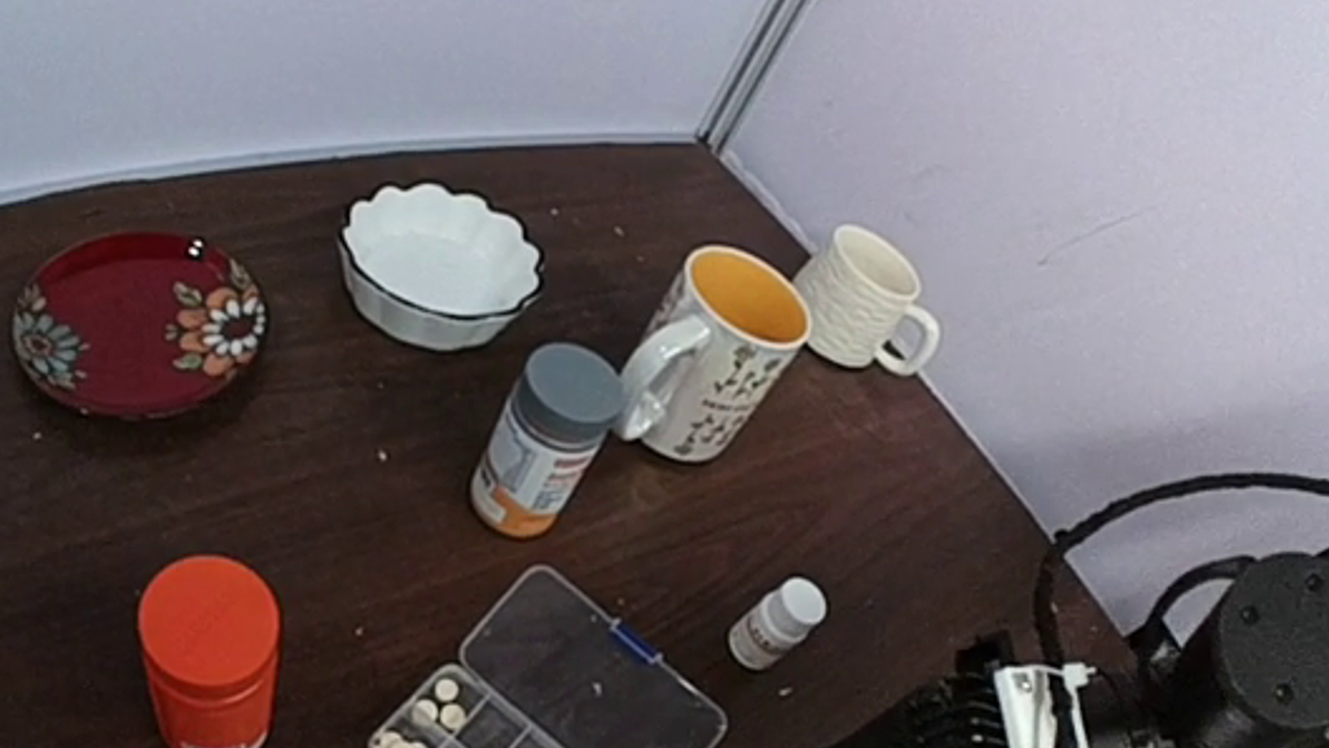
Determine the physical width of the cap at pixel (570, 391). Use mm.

51 mm

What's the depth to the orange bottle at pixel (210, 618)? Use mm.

275 mm

